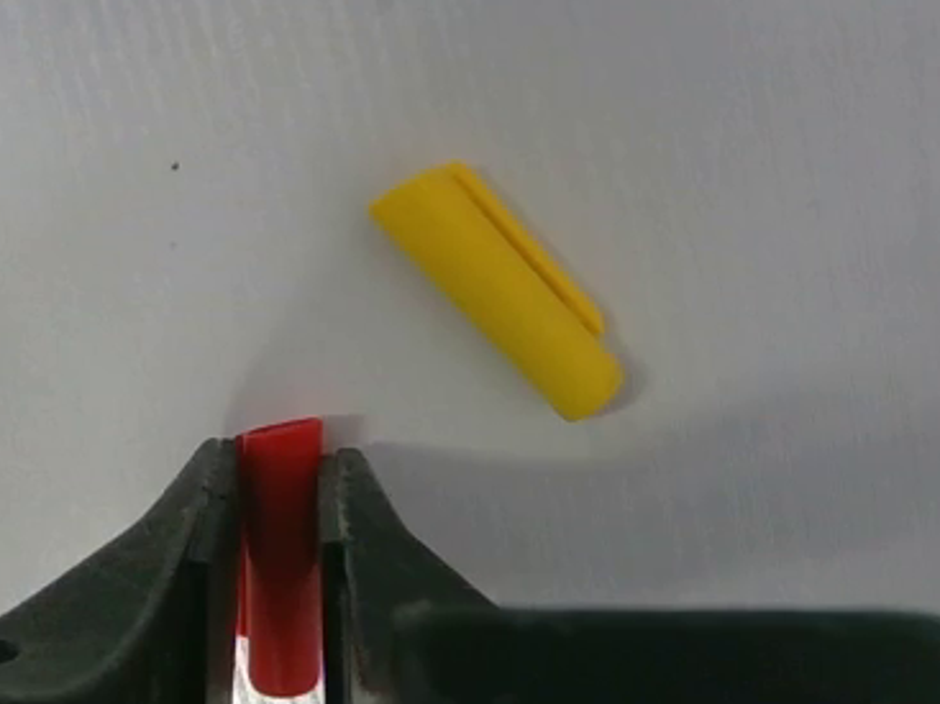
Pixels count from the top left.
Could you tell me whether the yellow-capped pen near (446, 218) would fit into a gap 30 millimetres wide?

yes

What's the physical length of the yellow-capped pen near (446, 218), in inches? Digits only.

1.6

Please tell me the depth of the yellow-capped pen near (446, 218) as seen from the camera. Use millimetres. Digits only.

135

